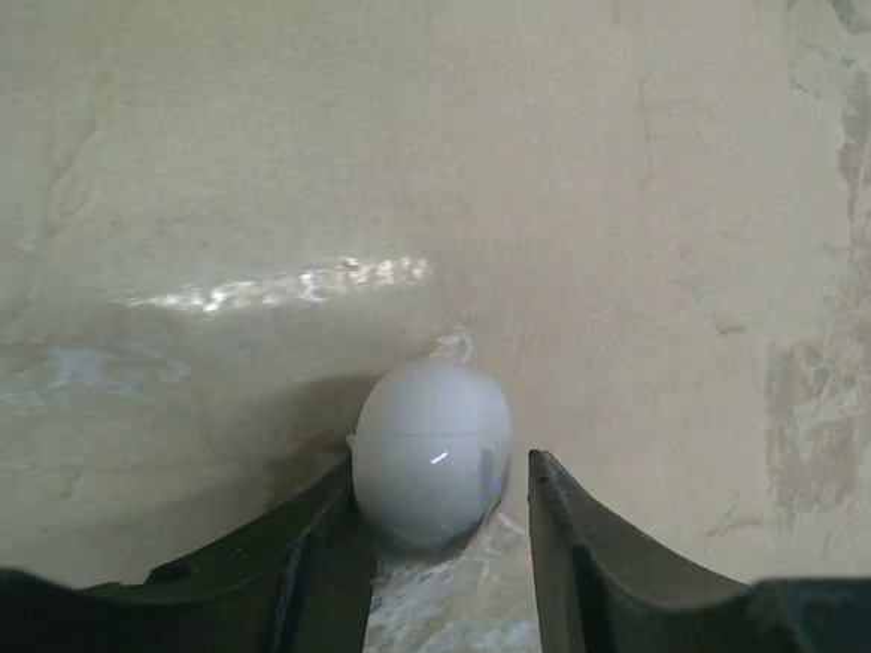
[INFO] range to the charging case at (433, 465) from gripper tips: 3 cm
